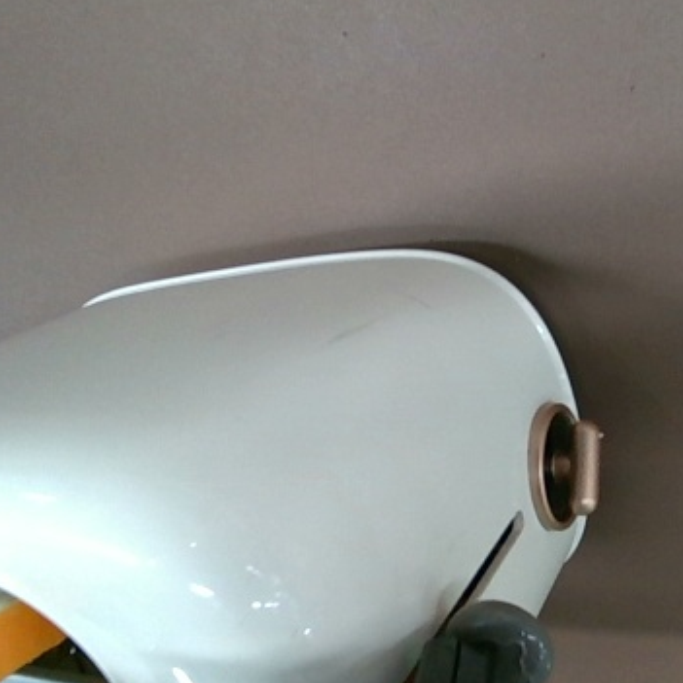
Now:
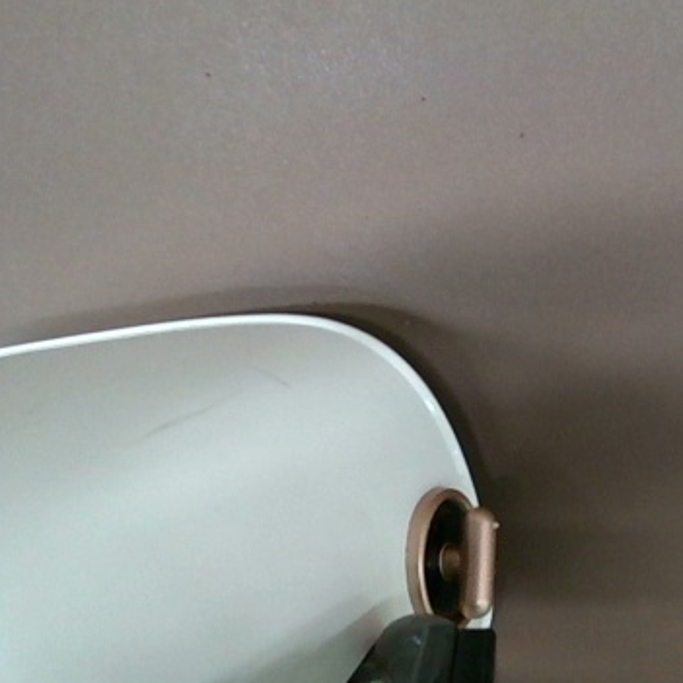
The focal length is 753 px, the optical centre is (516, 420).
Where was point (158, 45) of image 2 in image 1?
[300, 6]
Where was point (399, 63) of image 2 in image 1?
[523, 22]
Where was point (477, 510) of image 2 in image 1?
[583, 423]
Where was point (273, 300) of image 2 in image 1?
[394, 238]
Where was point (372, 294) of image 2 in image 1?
[487, 233]
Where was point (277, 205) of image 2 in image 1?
[403, 151]
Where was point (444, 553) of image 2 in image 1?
[555, 460]
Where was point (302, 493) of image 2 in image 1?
[452, 397]
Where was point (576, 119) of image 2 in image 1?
out of view
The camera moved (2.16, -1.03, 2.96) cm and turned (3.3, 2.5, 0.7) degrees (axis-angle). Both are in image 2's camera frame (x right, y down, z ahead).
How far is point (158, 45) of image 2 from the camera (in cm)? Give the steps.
Same point in image 1: (300, 6)
Lens distortion: small
Without the rotation = (300, 6) rotated by (-3.3, -2.5, -0.7) degrees = (266, 58)
Disparity in x = 266 − 158 = 108 px
Pixels from centre = 266 − 516 = -250 px
Depth = (focal length × move right − pixels from centre × move ahead) ÷ disparity = (753 × 2.16 − (-250) × 2.96) ÷ 108 = (1626.48 − (-740)) ÷ 108 = 2366.48 ÷ 108 = 21.9 cm
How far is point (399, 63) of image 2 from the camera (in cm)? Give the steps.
Same point in image 1: (523, 22)
Lens distortion: small
Without the rotation = (523, 22) rotated by (-3.3, -2.5, -0.7) degrees = (486, 76)
Disparity in x = 486 − 399 = 87 px
Pixels from centre = 486 − 516 = -30 px
Depth = (focal length × move right − pixels from centre × move ahead) ÷ disparity = (753 × 2.16 − (-30) × 2.96) ÷ 87 = (1626.48 − (-88.8)) ÷ 87 = 1715.28 ÷ 87 = 19.7 cm
